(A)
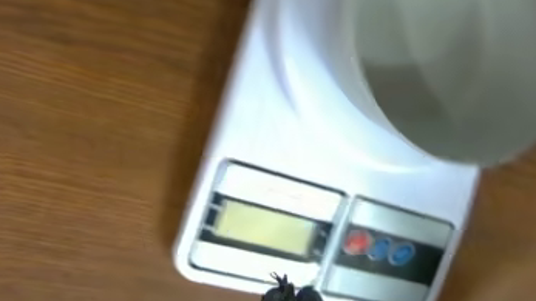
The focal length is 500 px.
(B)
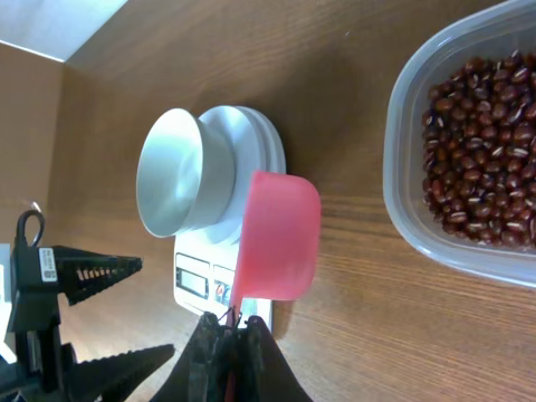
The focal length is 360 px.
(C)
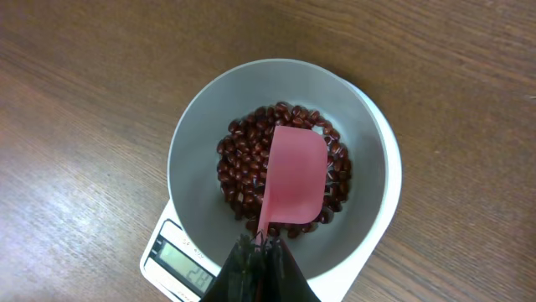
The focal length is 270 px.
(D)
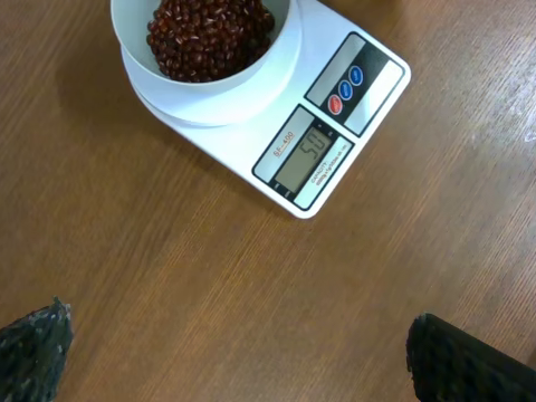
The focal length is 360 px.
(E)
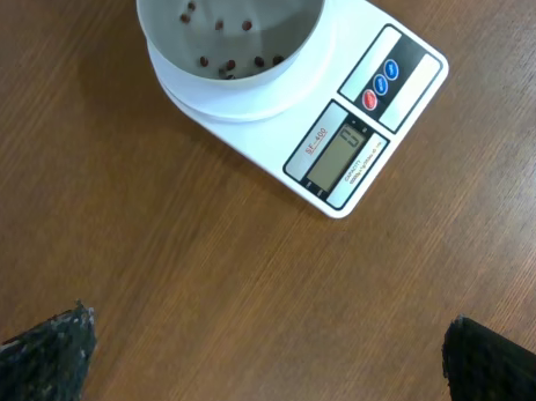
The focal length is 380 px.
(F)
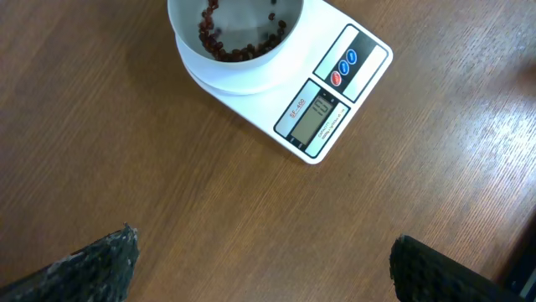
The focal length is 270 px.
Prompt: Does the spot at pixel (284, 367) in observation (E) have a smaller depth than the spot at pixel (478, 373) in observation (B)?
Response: no

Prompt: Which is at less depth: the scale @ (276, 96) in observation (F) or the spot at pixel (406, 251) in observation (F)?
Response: the spot at pixel (406, 251) in observation (F)

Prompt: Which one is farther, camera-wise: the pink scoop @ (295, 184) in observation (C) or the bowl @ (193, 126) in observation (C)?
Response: the bowl

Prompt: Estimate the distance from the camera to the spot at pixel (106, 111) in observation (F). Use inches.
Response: 12.9 in

